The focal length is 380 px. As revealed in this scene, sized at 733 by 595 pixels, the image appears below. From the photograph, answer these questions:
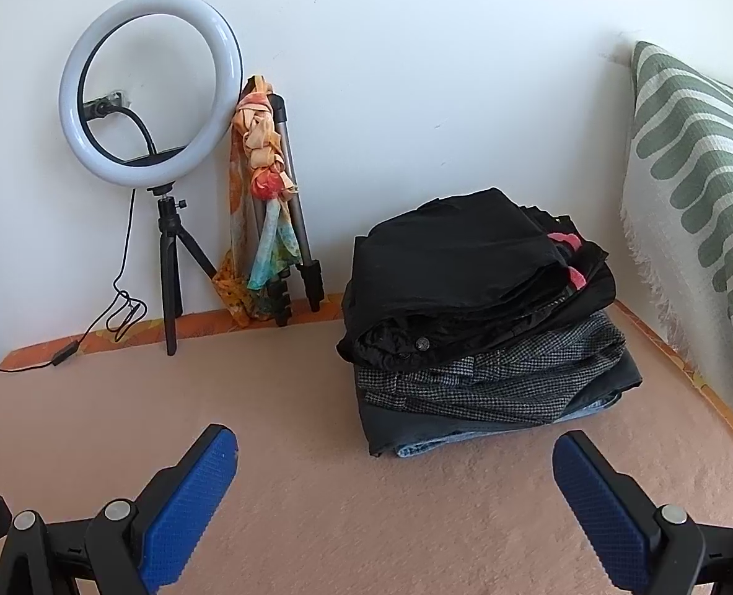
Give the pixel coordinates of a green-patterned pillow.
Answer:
[731,210]

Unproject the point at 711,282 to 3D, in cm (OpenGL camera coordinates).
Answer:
(45.5, 3.1, -35.6)

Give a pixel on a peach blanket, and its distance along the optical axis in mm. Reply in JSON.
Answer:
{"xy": [390, 551], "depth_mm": 230}

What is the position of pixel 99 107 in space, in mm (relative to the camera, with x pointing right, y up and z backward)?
(-353, 256, -366)

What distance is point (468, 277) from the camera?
26.6cm

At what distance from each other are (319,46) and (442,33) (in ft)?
0.539

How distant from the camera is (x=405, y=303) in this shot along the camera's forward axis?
9.89 inches

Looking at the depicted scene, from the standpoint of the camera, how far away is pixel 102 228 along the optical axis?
49.0 cm

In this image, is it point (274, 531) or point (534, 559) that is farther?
point (274, 531)

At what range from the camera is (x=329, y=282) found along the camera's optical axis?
0.581 metres

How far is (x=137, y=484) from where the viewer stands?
0.293 meters

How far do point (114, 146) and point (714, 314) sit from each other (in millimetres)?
851

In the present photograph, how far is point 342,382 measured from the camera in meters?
0.409

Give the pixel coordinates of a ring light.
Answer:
(149, 86)

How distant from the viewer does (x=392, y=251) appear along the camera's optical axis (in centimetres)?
35.0

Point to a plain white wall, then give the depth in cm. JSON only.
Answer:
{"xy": [421, 56], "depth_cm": 43.6}

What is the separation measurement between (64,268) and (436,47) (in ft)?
2.191

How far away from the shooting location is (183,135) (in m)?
0.451

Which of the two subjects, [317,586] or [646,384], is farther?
[646,384]

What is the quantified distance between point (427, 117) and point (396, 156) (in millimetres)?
69

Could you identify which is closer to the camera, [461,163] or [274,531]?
[274,531]
